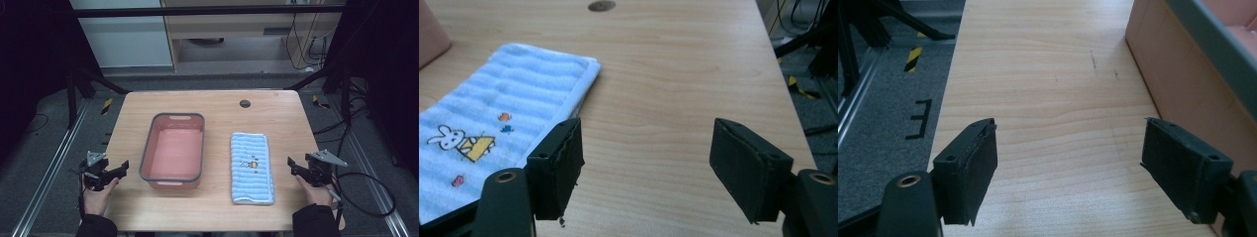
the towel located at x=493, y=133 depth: 18 centimetres
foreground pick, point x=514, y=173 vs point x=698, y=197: point x=514, y=173
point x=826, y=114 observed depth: 93 centimetres
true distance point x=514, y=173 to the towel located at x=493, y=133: 13 centimetres
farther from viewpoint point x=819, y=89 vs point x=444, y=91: point x=819, y=89
